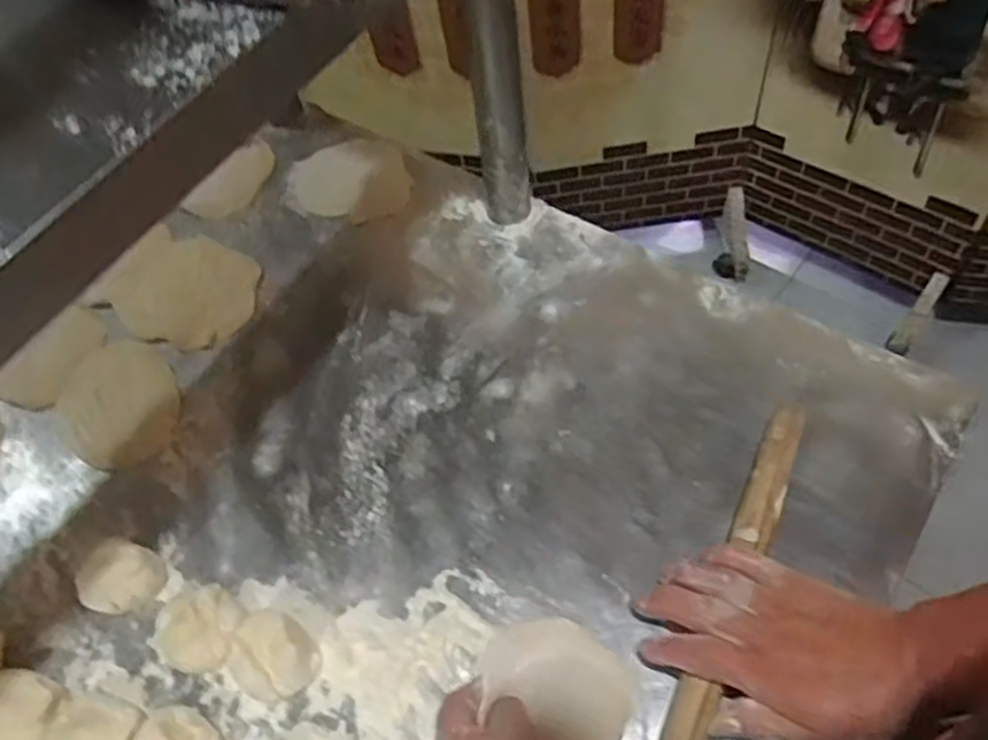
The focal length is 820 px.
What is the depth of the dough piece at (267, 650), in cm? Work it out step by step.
Opposite edges: (271, 609), (271, 703)
True span ≈ 5.8 cm
Apparent span = 703 − 609 = 94 px
Distance from the camera = focal length × true span / apparent span = 820 × 5.8 / 94 = 50.6 cm
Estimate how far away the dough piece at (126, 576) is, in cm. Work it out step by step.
Opposite edges: (74, 579), (167, 578)
True span ≈ 6.2 cm
Apparent span = √((167 − 74)² + (579 − 578)²) = 93 px
Distance from the camera = focal length × true span / apparent span = 820 × 6.2 / 93 = 54.7 cm
